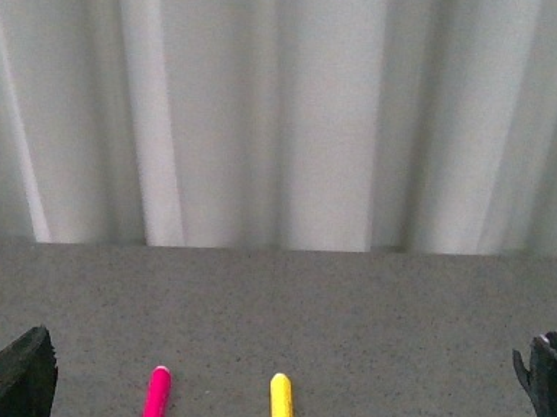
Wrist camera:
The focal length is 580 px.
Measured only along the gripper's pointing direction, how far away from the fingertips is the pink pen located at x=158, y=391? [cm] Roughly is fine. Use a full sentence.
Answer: The approach depth from the fingertips to the pink pen located at x=158, y=391 is about 25 centimetres.
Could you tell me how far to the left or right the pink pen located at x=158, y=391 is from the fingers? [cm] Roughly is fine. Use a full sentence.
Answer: The side offset from the fingertips to the pink pen located at x=158, y=391 works out to 7 centimetres to the left.
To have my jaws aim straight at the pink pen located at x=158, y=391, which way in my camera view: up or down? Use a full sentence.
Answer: For the fingers to point right at the pink pen located at x=158, y=391, the wrist-cam view says move down.
